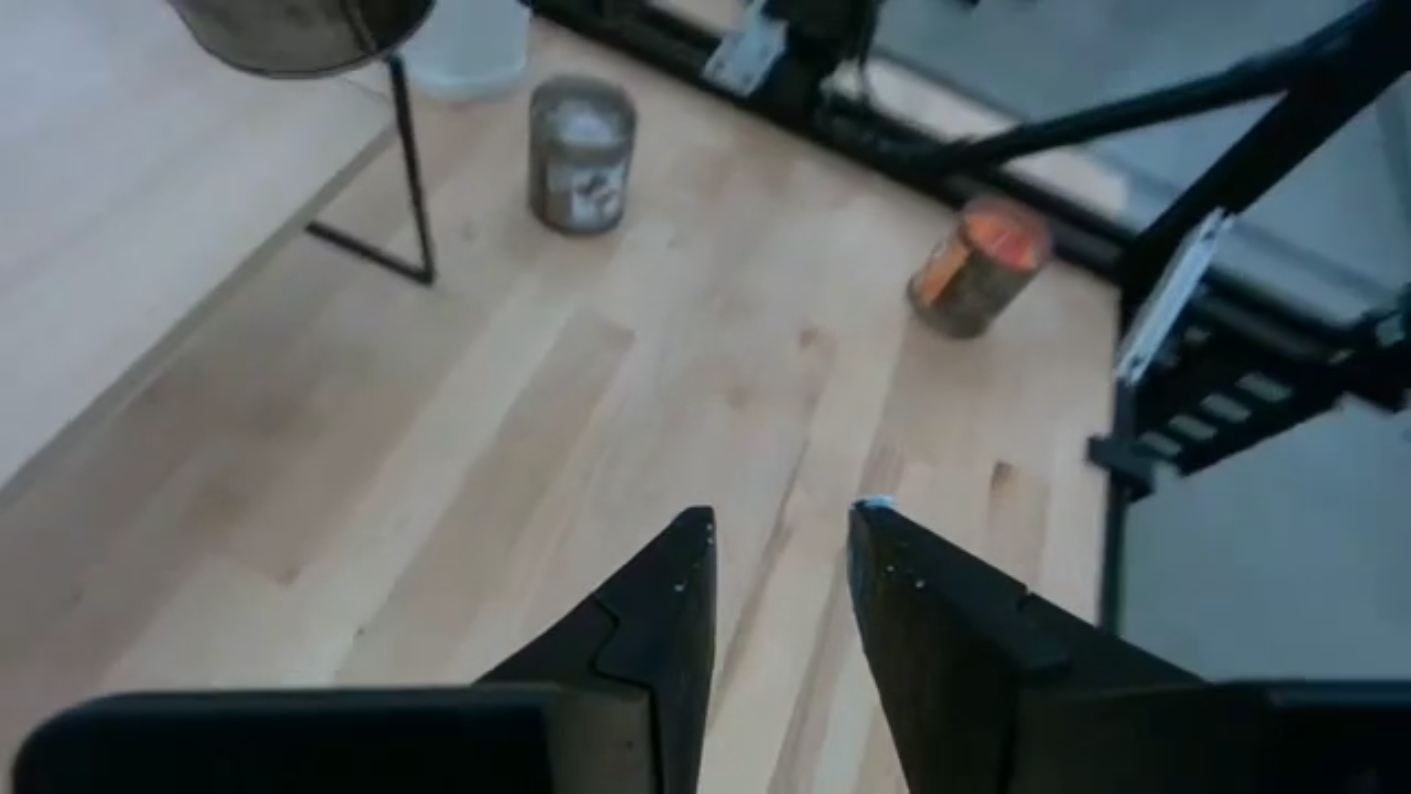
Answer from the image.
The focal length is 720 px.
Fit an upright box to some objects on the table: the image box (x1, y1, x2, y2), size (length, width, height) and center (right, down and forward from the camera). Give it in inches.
1. metal can: [529, 75, 637, 234], [2.8, 2.7, 3.4], [-3.7, -6.7, 20.8] in

